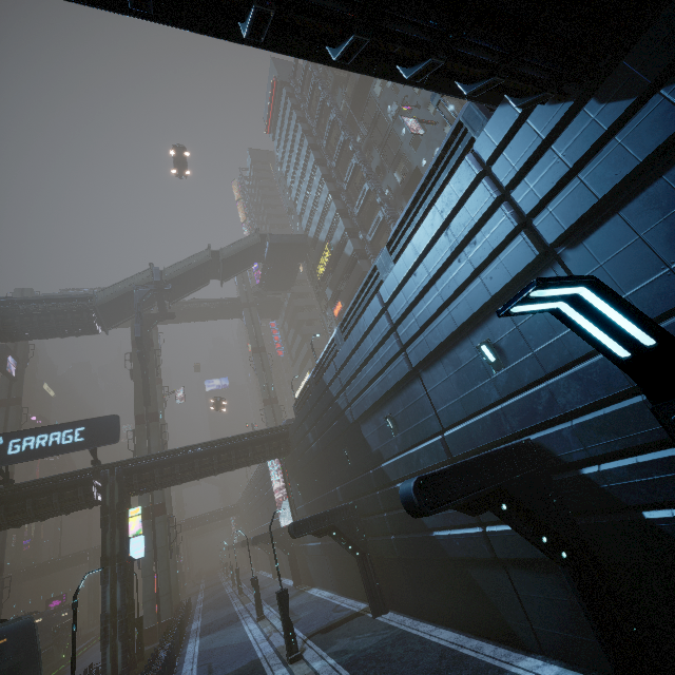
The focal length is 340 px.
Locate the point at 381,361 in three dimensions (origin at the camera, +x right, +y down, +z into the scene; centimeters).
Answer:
(181, 98, 1399)

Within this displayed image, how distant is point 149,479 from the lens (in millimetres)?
24188

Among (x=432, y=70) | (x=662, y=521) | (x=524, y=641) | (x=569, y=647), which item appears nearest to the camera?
(x=432, y=70)

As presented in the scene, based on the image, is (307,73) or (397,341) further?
(307,73)

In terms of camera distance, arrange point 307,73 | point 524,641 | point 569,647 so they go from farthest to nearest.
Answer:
1. point 307,73
2. point 524,641
3. point 569,647

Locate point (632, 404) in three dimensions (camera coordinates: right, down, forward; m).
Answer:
(5.43, 1.23, 6.21)

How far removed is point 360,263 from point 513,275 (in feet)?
87.4

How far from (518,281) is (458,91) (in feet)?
14.9

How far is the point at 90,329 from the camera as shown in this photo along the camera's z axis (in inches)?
1358

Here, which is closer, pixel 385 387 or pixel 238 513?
pixel 385 387

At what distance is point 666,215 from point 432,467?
30.4 feet

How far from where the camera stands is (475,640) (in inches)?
421

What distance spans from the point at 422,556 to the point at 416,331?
859 cm

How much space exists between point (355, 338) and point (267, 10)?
12516 mm

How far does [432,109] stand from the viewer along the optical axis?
88.5 feet

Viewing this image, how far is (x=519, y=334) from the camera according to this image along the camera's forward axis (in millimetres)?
8375

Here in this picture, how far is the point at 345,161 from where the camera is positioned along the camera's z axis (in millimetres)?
40562

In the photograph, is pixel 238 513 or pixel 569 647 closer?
pixel 569 647

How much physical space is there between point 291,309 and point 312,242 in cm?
1994

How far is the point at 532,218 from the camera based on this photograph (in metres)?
7.77

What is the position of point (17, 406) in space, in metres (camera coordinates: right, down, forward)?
(-38.86, 8.39, 40.97)

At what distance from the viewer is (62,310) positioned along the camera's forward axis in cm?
3278

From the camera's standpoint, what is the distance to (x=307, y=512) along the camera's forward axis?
2623 cm
